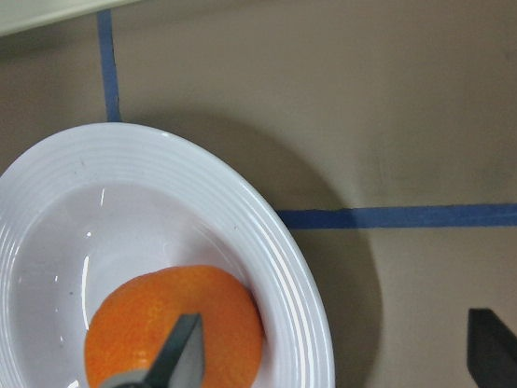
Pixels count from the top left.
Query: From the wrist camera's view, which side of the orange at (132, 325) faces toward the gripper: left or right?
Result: right
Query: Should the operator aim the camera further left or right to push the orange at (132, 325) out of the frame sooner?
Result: right
